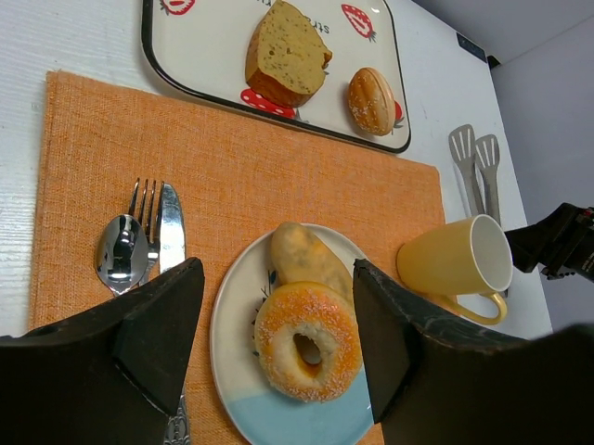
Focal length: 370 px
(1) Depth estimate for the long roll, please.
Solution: About 30.8 centimetres.
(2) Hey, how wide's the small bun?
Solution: About 5.3 centimetres.
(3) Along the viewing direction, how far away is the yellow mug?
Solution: About 36.8 centimetres.
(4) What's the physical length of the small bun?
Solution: About 8.3 centimetres.
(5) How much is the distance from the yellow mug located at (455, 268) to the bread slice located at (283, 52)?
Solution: About 28.7 centimetres.
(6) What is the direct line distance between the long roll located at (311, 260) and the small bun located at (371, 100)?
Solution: About 22.5 centimetres.
